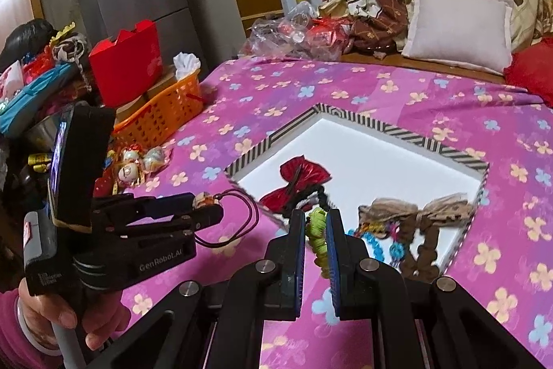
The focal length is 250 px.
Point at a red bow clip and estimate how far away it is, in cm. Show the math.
Location: (299, 172)
Endpoints: (261, 203), (317, 163)
Apparent span = sqrt((317 - 261)^2 + (203 - 163)^2) = 69 px
Real span ≈ 9.9 cm
Depth = focal length * real span / apparent span = 250 * 9.9 / 69 = 35.9 cm
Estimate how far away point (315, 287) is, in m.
0.246
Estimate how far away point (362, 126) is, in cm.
42.5
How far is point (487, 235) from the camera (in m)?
0.240
